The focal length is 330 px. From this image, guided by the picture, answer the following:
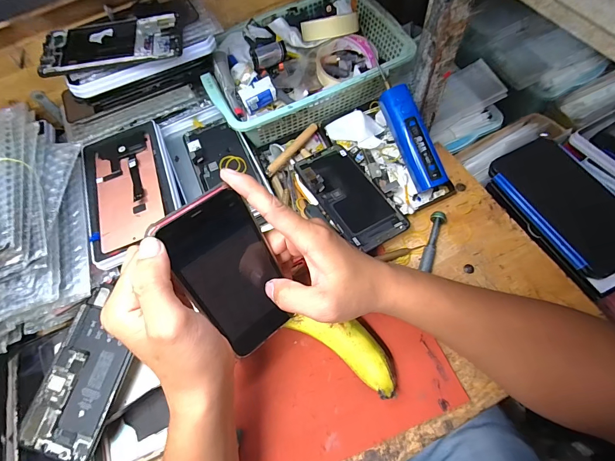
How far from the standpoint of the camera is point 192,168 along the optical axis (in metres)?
0.423

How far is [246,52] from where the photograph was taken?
46.9 cm

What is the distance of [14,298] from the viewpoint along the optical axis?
305 mm

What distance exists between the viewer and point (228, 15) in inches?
18.09

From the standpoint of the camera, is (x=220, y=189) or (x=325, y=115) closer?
(x=220, y=189)

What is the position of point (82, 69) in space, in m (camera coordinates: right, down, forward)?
(-0.245, -0.175, 0.354)

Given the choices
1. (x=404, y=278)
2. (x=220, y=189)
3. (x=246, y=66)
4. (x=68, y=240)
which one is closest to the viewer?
(x=220, y=189)

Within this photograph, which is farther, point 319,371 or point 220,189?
point 319,371

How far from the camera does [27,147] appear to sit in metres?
0.336

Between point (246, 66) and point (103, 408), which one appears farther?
point (246, 66)

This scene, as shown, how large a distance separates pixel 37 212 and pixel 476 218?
0.471 meters

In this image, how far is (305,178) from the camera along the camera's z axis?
0.410 meters

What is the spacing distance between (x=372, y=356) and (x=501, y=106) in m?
0.513

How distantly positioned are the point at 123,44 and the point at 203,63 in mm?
96

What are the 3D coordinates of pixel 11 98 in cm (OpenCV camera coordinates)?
(-38.0, -16.9, 41.8)

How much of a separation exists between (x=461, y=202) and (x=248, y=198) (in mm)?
279

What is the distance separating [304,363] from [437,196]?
0.824 ft

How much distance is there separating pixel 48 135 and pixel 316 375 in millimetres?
460

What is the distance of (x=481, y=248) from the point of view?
373 millimetres

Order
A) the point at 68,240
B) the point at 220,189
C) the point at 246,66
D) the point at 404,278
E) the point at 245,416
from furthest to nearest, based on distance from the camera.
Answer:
the point at 246,66
the point at 68,240
the point at 245,416
the point at 404,278
the point at 220,189

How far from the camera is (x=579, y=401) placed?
254mm

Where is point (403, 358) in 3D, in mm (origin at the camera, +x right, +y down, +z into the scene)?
(97, 130, 329)

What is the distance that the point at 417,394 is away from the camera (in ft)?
1.034
